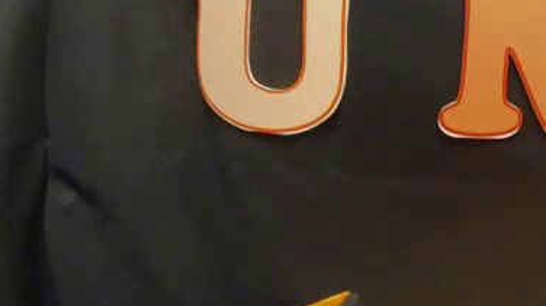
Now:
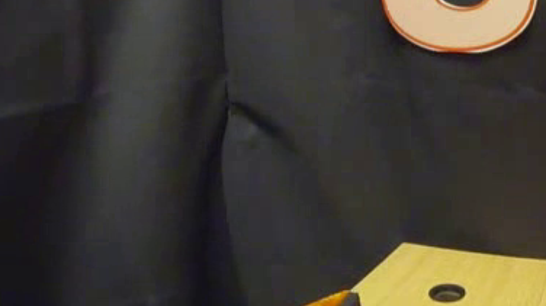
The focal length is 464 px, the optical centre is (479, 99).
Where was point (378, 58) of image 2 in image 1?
[192, 133]
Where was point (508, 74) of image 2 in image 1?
[316, 155]
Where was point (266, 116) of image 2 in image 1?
[84, 183]
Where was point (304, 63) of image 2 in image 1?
[120, 132]
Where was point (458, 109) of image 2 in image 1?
[264, 187]
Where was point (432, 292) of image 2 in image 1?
out of view
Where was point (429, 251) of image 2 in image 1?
out of view
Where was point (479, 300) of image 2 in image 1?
out of view
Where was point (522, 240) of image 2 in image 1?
out of view
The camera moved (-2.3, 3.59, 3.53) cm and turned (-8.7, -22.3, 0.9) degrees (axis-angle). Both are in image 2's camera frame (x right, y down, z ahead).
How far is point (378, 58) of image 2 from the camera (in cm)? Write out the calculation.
In image 1: (192, 133)
Lens distortion: too large to triangulate
Estimated depth ≈ 81.2 cm
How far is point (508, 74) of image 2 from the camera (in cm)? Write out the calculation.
In image 1: (316, 155)
Lens distortion: too large to triangulate
Estimated depth ≈ 73.2 cm
